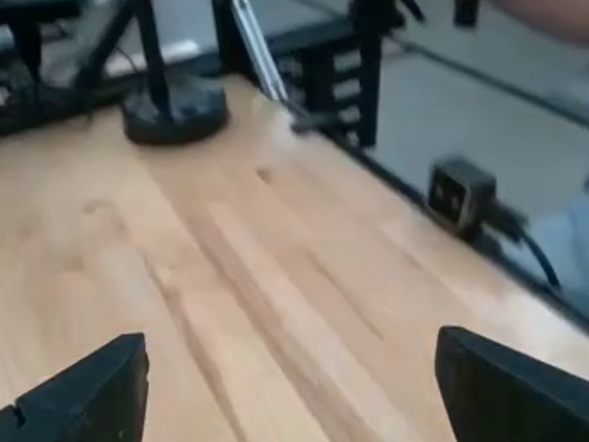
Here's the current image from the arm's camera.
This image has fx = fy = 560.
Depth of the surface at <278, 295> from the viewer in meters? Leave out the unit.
0.411

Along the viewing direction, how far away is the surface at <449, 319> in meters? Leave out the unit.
0.386

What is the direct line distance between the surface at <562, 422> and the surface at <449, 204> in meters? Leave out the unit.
0.390

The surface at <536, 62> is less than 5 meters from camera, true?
Yes

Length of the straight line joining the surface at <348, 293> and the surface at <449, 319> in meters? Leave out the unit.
0.071

